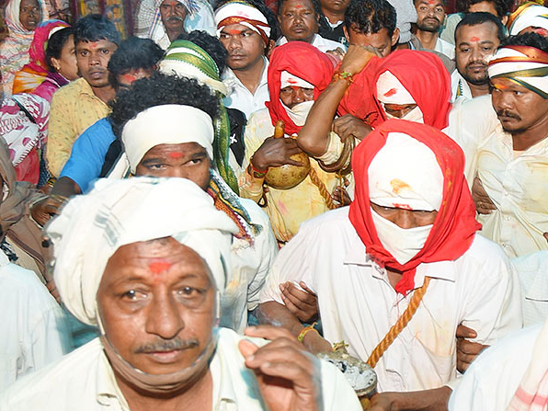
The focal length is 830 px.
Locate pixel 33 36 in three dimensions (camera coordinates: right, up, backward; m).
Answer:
(-2.21, 1.56, -8.10)

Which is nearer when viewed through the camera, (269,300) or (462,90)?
(269,300)

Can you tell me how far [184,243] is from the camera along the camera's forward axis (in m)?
1.83

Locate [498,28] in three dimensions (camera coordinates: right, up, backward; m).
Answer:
(1.52, 1.20, -5.57)

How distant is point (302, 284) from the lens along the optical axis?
313cm

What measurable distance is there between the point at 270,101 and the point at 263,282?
183 centimetres

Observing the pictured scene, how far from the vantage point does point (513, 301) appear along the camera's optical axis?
2792mm

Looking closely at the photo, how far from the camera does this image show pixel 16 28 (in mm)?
8646

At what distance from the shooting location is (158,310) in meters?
1.78

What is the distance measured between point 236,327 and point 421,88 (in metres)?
1.86

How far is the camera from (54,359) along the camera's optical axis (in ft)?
8.83

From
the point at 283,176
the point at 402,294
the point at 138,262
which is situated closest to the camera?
the point at 138,262

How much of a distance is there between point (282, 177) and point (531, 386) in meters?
2.36

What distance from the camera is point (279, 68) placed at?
4.77 m

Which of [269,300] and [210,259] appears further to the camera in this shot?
[269,300]

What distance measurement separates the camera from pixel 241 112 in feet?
16.7

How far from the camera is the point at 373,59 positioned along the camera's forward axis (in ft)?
15.2

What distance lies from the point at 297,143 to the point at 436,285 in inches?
60.1

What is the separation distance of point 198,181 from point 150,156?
19cm

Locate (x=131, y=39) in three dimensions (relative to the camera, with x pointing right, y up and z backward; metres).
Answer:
(-0.85, 1.00, -5.18)

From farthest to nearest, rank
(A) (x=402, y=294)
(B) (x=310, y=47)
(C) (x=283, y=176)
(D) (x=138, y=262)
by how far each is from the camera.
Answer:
(B) (x=310, y=47)
(C) (x=283, y=176)
(A) (x=402, y=294)
(D) (x=138, y=262)

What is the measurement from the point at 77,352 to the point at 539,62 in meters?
2.83

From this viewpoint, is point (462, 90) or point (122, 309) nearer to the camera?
point (122, 309)
